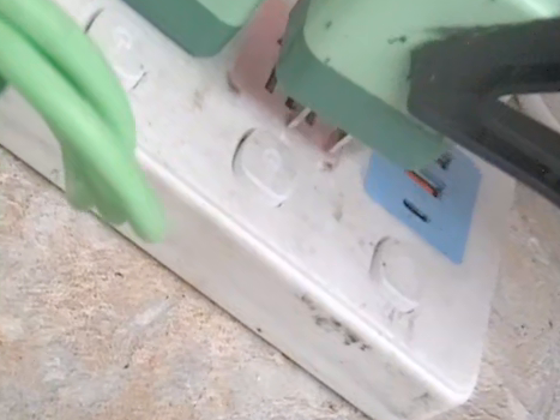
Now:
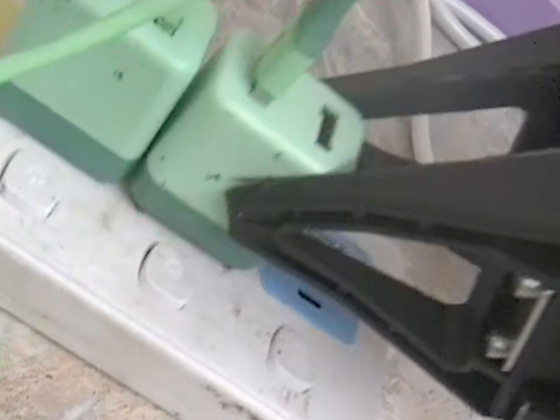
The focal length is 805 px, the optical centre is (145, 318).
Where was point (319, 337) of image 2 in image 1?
[426, 253]
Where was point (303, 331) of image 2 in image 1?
[410, 245]
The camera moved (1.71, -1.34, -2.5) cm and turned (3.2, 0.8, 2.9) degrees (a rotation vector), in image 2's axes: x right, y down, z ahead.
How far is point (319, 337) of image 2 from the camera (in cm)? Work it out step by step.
In image 1: (426, 253)
Lens distortion: small
Corrected for the turn = (426, 253) rotated by (-3.2, -0.8, -2.9) degrees = (410, 285)
Disparity in x = 410 - 319 = 91 px
Pixels from centre = 410 - 145 = 265 px
Depth = (focal length · move right - pixels from centre · move ahead) / disparity = (805 · 1.71 - 265 · (-2.5)) / 91 = (1376.55 - (-662.5)) / 91 = 2039.05 / 91 = 22.4 cm
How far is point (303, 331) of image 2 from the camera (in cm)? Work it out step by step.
In image 1: (410, 245)
Lens distortion: small
Corrected for the turn = (410, 245) rotated by (-3.2, -0.8, -2.9) degrees = (394, 277)
Disparity in x = 394 - 303 = 91 px
Pixels from centre = 394 - 145 = 249 px
Depth = (focal length · move right - pixels from centre · move ahead) / disparity = (805 · 1.71 - 249 · (-2.5)) / 91 = (1376.55 - (-622.5)) / 91 = 1999.05 / 91 = 22.0 cm
